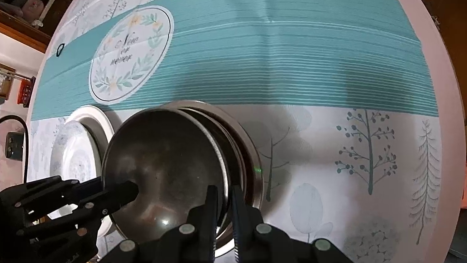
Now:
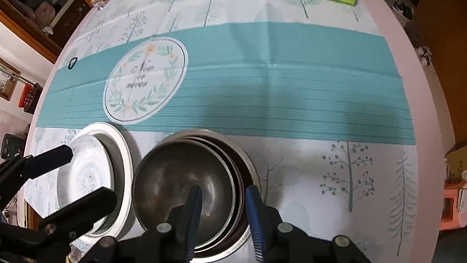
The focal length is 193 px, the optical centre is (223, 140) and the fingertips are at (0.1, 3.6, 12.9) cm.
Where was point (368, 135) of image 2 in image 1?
[387, 102]
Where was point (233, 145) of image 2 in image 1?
[223, 117]
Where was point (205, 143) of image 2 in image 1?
[188, 111]
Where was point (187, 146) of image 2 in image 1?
[165, 116]
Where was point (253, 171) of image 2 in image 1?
[251, 146]
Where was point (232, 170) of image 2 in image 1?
[220, 144]
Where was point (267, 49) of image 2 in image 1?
[263, 5]
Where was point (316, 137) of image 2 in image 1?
[328, 103]
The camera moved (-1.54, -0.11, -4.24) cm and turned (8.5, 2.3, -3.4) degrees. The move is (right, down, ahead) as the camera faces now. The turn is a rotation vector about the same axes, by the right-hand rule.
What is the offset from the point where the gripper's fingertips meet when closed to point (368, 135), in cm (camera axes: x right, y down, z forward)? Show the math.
Same point in image 1: (387, 102)
Lens distortion: too large to triangulate
Depth by eye ≈ 21.4 cm
Right of the camera ≈ 20.4 cm
Down from the camera ≈ -0.7 cm
Offset = (right, down, depth) − fingertips = (20.4, -0.7, 21.4) − (0.1, 3.6, 12.9) = (20.3, -4.3, 8.5) cm
Would the fingertips close on that exact spot? no
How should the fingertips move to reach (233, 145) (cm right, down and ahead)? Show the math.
Same point in image 1: (223, 117)
Lens distortion: small
Corrected for the turn = (223, 117) rotated by (-8.5, -2.3, 3.4) degrees = (216, 146)
Disparity in x = 216 − 233 = -17 px
Pixels from centre = 216 − 223 = -7 px
Depth = (focal length × move right − pixels from centre × move ahead) ÷ disparity = (193 × (-1.54) − (-7) × (-4.24)) ÷ (-17) = (-297.22 − 29.68) ÷ (-17) = -326.9 ÷ (-17) = 19.2 cm
Right of the camera = (x − centre x) × depth ÷ focal length = (233 − 223) × 19.2 ÷ 193 = 1.0 cm
Down from the camera = (y − centre y) × depth ÷ focal length = (145 − 140) × 19.2 ÷ 193 = 0.5 cm
Offset = (right, down, depth) − fingertips = (1.0, 0.5, 19.2) − (0.1, 3.6, 12.9) = (0.9, -3.1, 6.3) cm
Would the fingertips close on that exact spot? no
